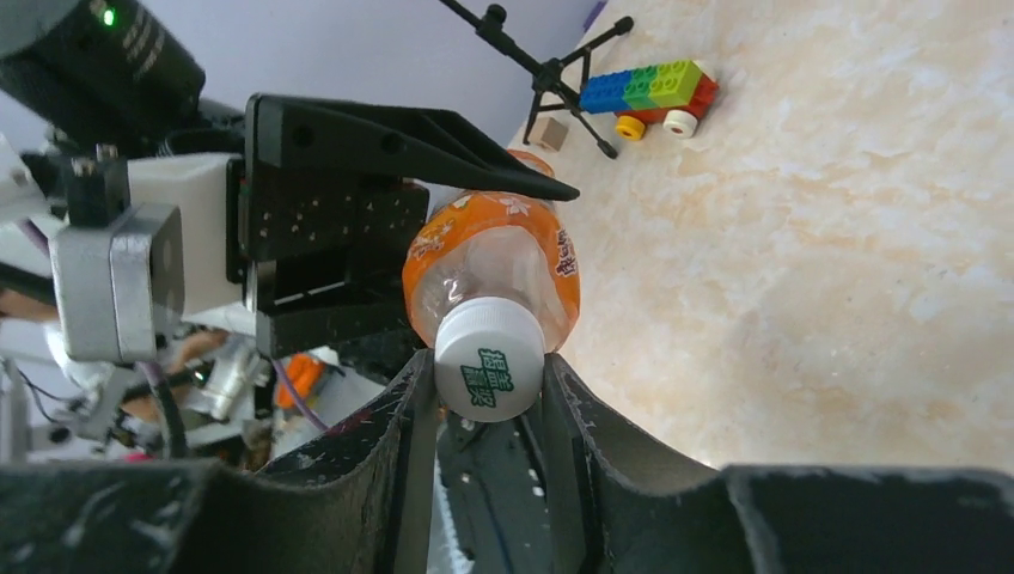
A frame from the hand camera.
Question: Planning a pinch grasp on the pale round plastic screw cap at (490, 337): how wide is it in cm?
Answer: In reality, the pale round plastic screw cap at (490, 337) is 2.8 cm wide.

Question: Planning a pinch grasp on the orange bottle at (490, 280): how wide is it in cm?
Answer: In reality, the orange bottle at (490, 280) is 6.0 cm wide.

Question: depth from camera for the pale round plastic screw cap at (490, 337)
Use cm.
Answer: The depth of the pale round plastic screw cap at (490, 337) is 12.9 cm.

